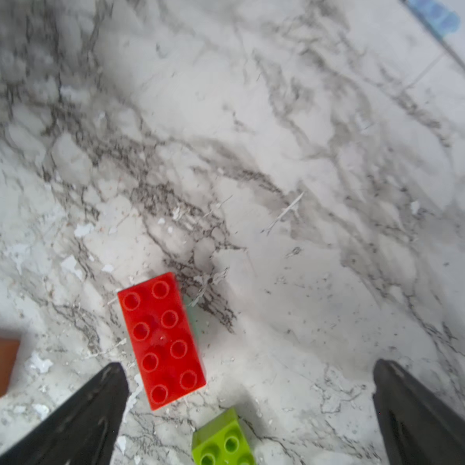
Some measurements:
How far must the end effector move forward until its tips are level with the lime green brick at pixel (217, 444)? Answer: About 2.6 cm along the axis.
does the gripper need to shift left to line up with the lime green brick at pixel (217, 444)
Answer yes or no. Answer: Yes.
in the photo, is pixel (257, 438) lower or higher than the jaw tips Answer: In the photo, pixel (257, 438) appears lower than the jaw tips.
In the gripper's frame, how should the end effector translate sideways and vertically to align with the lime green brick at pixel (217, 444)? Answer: It's 1.7 cm to the left and 9.3 cm down.
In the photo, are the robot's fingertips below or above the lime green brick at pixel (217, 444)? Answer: In the photo, the robot's fingertips are above the lime green brick at pixel (217, 444).
